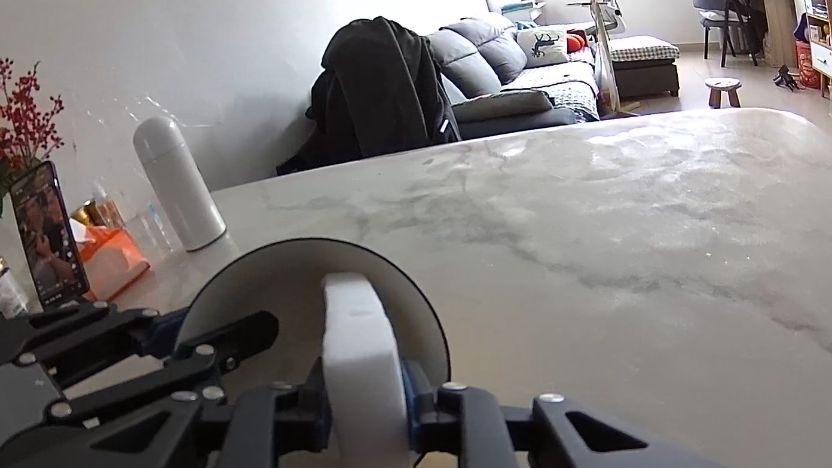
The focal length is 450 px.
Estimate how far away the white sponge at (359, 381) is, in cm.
10.1
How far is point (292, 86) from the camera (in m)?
1.406
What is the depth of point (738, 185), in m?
0.267
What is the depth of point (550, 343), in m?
0.228
